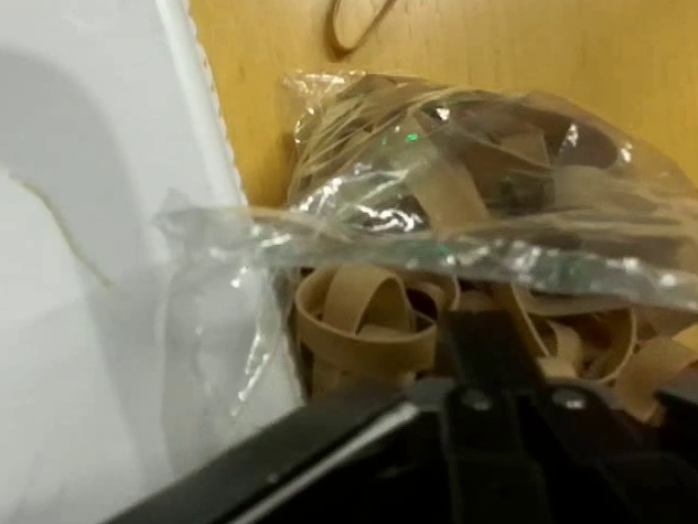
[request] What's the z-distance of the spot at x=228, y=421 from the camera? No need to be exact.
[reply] Roughly 20 cm from the viewpoint.
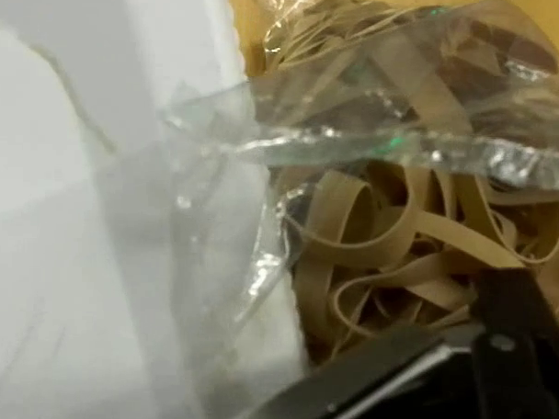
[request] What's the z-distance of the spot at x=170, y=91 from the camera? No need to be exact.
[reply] Roughly 18 cm from the viewpoint.
